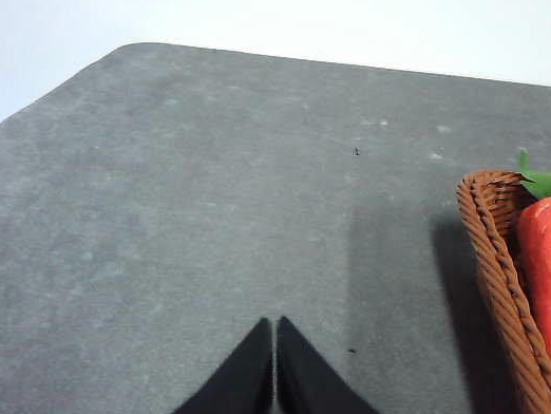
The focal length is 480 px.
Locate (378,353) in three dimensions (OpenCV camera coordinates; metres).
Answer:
(0.059, 0.083, 0.272)

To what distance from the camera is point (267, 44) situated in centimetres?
72.7

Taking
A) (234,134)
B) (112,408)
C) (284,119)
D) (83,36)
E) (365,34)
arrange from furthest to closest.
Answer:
(83,36)
(365,34)
(284,119)
(234,134)
(112,408)

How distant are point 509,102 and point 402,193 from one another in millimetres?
318

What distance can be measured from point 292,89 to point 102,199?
1.075 ft

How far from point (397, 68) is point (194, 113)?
34.3 centimetres

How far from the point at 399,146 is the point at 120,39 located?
0.49 meters

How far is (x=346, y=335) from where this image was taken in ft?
0.92

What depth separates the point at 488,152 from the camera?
0.50 m

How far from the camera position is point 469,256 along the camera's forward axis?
35.3cm

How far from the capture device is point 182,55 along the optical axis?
0.73m

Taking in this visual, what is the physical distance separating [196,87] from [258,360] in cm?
55.2

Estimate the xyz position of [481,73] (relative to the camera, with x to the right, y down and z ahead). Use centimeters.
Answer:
(30.2, -19.6, 70.6)

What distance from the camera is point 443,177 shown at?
44.9cm

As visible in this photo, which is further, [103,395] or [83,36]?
[83,36]

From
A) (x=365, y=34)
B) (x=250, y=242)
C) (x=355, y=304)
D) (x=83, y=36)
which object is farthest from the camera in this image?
(x=83, y=36)

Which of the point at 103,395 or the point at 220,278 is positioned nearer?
the point at 103,395

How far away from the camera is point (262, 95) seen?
0.60 meters

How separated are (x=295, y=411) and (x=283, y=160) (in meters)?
0.38

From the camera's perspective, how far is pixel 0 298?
0.945 feet

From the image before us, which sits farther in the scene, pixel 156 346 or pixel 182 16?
pixel 182 16

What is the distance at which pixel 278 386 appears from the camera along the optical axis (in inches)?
4.30

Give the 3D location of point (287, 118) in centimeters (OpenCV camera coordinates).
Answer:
(1.4, -10.0, 54.2)
